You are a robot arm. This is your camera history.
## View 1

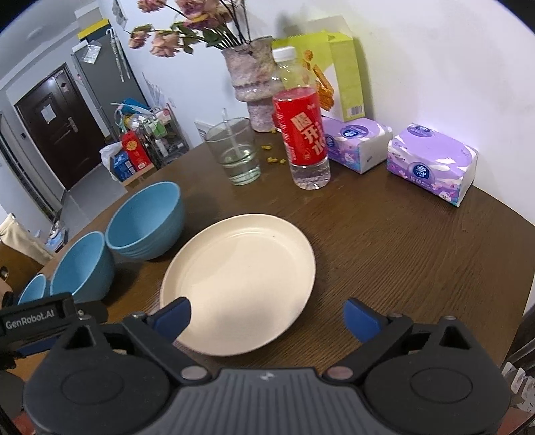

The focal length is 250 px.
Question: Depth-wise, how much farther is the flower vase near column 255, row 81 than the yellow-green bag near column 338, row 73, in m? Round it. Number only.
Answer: 0.15

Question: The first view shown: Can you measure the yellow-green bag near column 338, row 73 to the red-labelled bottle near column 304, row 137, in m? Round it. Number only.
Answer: 0.14

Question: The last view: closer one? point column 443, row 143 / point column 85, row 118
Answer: point column 443, row 143

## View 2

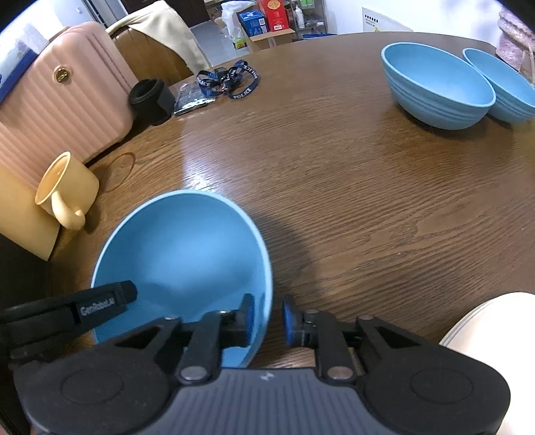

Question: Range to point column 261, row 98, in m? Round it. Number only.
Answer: 0.31

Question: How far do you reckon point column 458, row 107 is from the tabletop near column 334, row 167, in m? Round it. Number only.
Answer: 0.15

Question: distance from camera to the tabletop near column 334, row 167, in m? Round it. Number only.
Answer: 0.24

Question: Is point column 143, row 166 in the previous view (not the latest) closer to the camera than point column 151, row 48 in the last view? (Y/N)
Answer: N

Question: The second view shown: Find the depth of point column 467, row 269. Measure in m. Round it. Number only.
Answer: 0.17

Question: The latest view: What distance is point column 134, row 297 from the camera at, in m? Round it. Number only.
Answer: 0.17

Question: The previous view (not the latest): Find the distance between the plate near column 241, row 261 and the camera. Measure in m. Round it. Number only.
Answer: 0.33

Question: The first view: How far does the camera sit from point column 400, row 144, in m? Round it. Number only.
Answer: 0.32

